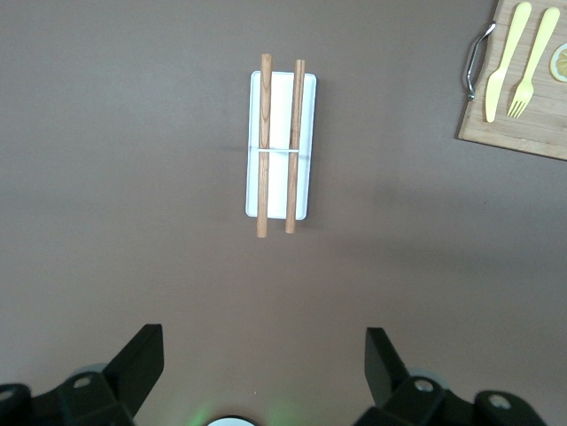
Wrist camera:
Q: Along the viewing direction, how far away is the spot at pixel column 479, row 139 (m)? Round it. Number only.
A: 0.56
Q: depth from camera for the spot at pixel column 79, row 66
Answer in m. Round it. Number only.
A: 0.57
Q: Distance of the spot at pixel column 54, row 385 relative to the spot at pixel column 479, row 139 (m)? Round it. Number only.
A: 0.94
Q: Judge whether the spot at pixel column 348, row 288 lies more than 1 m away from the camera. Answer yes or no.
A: no
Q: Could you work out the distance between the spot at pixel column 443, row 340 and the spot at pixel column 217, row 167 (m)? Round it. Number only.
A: 0.53
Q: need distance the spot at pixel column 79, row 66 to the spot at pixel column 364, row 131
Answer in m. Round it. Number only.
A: 0.49
